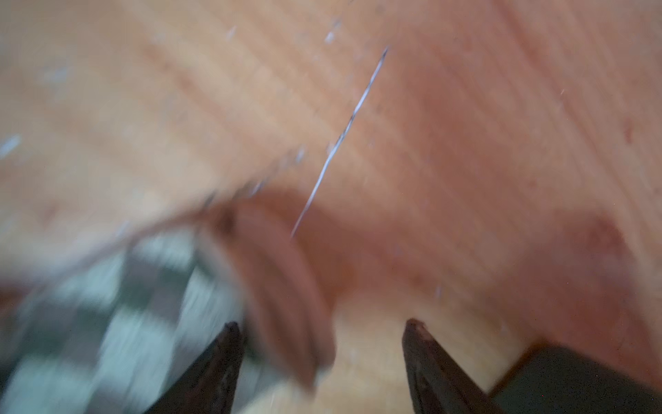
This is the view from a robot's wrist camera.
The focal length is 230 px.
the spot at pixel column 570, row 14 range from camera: 143 mm
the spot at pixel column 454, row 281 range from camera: 137 mm
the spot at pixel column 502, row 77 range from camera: 135 mm
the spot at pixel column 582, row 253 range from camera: 163 mm
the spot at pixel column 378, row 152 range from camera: 119 mm
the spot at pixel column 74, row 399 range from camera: 88 mm
